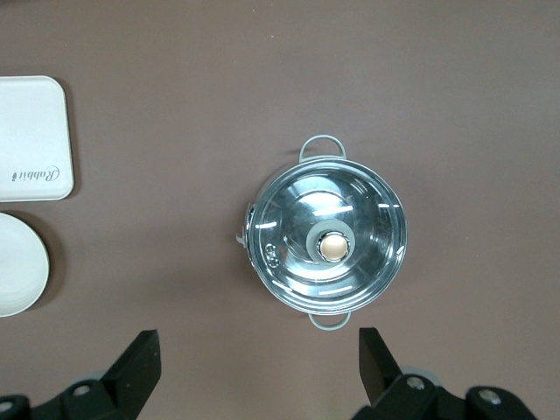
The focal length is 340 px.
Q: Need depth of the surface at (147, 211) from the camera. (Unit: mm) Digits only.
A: 629
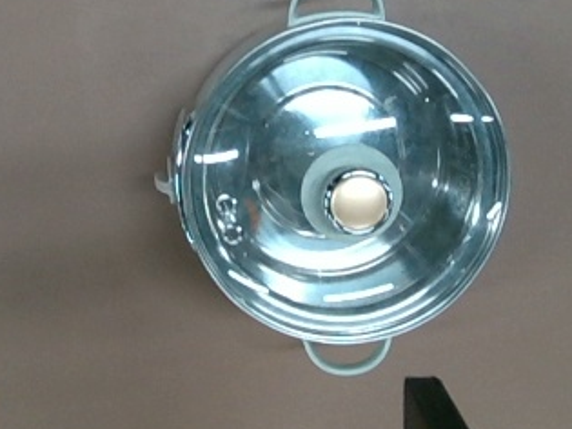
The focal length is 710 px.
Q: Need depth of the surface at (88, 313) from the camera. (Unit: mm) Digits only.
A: 653
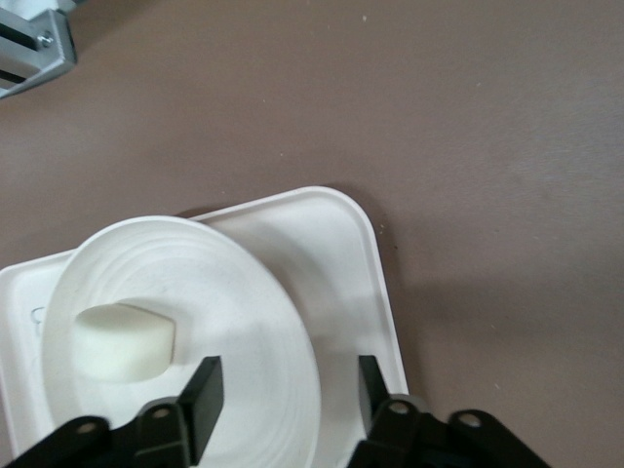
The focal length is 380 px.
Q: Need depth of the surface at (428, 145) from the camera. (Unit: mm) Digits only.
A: 198
